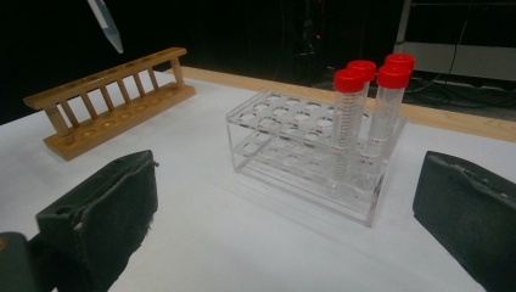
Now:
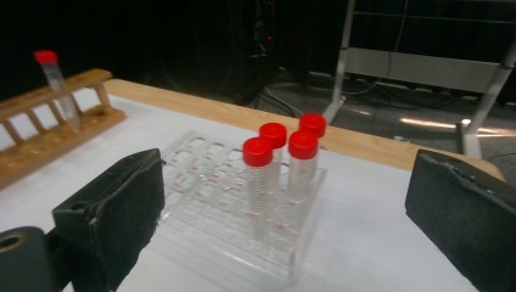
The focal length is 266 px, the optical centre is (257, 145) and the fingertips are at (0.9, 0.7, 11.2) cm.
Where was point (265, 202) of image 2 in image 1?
[350, 137]
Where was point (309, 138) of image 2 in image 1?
[400, 68]
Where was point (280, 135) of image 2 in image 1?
[369, 68]
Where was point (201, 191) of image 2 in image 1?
[284, 131]
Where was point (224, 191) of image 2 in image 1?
[305, 133]
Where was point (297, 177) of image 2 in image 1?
[385, 111]
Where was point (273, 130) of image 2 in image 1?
[361, 64]
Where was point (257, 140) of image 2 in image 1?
[348, 70]
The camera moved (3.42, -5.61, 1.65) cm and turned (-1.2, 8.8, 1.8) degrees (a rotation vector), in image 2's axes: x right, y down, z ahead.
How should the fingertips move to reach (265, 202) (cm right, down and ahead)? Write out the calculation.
Match in image 1: (350, 137)
Lens distortion: small
Without the rotation = (350, 137) rotated by (1.2, -8.8, -1.8) degrees = (306, 130)
Shift in y = 130 - 202 = -72 px
Pixels from centre = 130 - 145 = -15 px
Depth = (focal length × move down - pixels from centre × move ahead) / shift = (266 × (-5.61) - (-15) × 1.65) / (-72) = (-1492.26 - (-24.75)) / (-72) = -1467.51 / (-72) = 20.4 cm
Right of the camera = (x - centre x) × depth / focal length = (265 - 257) × 20.4 / 266 = 0.6 cm
Down from the camera = (y - centre y) × depth / focal length = (202 - 145) × 20.4 / 266 = 4.4 cm
Offset = (right, down, depth) - fingertips = (0.6, 4.4, 20.4) - (0.9, 0.7, 11.2) = (-0.3, 3.7, 9.2) cm
Is that point where the fingertips would close? no
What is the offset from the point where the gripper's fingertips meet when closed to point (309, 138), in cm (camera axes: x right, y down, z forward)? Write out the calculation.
Match in image 1: (400, 68)
Lens distortion: small
Without the rotation = (400, 68) rotated by (1.2, -8.8, -1.8) degrees = (349, 64)
Shift in y = 64 - 138 = -74 px
Pixels from centre = 64 - 145 = -81 px
Depth = (focal length × move down - pixels from centre × move ahead) / shift = (266 × (-5.61) - (-81) × 1.65) / (-74) = (-1492.26 - (-133.65)) / (-74) = -1358.61 / (-74) = 18.4 cm
Right of the camera = (x - centre x) × depth / focal length = (309 - 257) × 18.4 / 266 = 3.6 cm
Down from the camera = (y - centre y) × depth / focal length = (138 - 145) × 18.4 / 266 = -0.5 cm
Offset = (right, down, depth) - fingertips = (3.6, -0.5, 18.4) - (0.9, 0.7, 11.2) = (2.7, -1.2, 7.2) cm
Is that point where the fingertips would close? no
